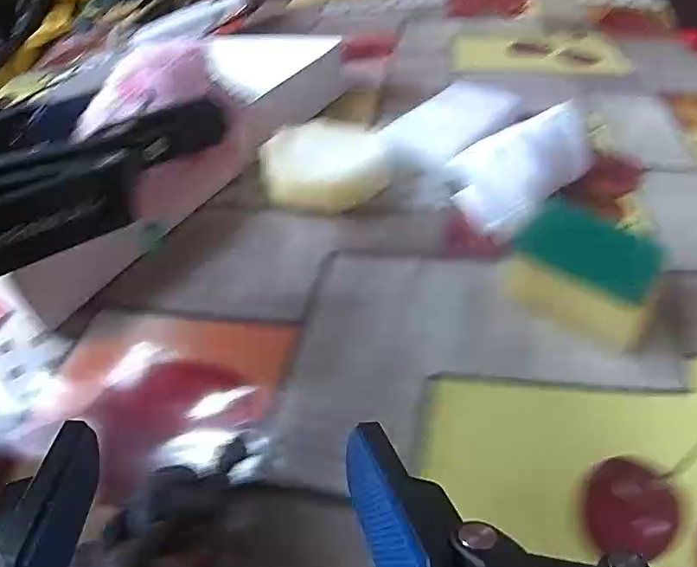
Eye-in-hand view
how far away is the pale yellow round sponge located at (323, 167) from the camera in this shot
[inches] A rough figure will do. about 10 in
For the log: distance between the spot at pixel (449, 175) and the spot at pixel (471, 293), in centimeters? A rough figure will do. about 8 cm
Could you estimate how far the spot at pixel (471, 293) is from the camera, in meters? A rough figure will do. about 0.21 m
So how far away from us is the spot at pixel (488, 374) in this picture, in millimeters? about 182 mm
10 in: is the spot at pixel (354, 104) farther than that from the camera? yes
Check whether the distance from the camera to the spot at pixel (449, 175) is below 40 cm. yes
